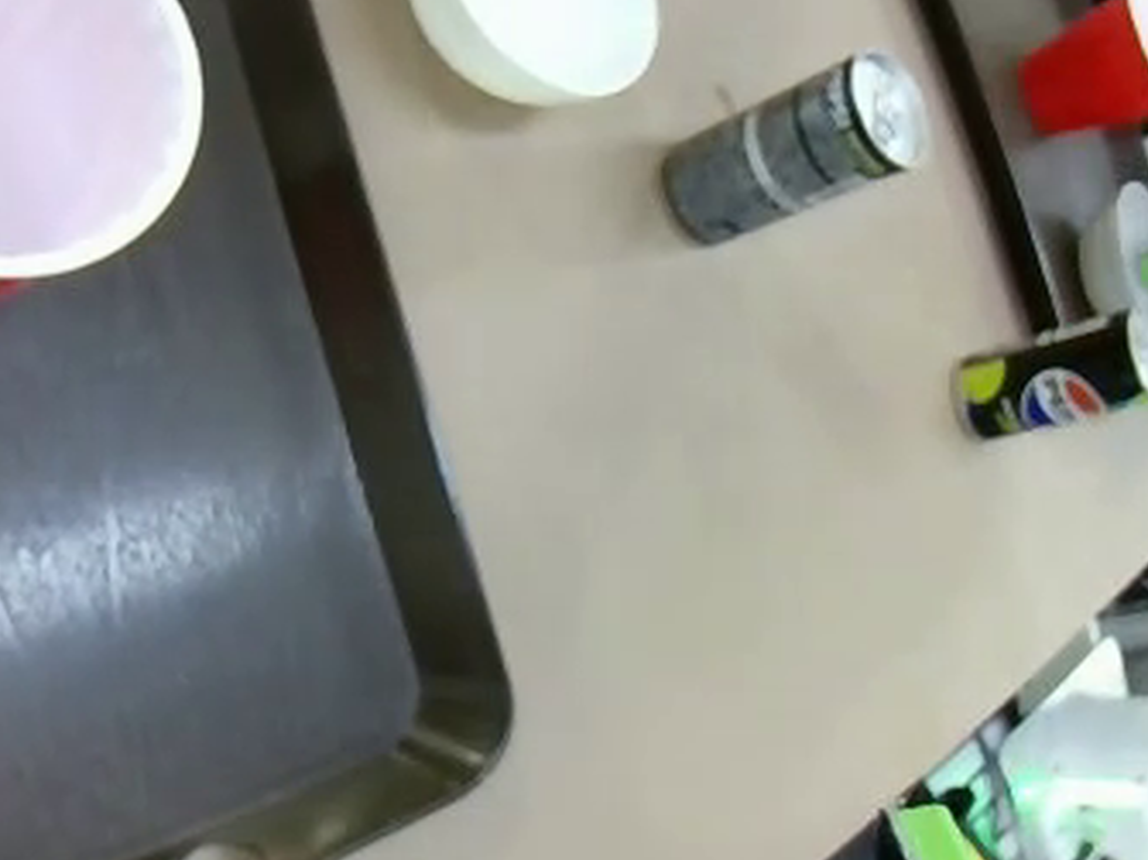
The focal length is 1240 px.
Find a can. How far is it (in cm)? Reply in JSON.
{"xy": [851, 128], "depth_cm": 49.2}
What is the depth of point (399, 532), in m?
0.437
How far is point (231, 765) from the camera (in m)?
0.390
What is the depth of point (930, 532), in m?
0.667
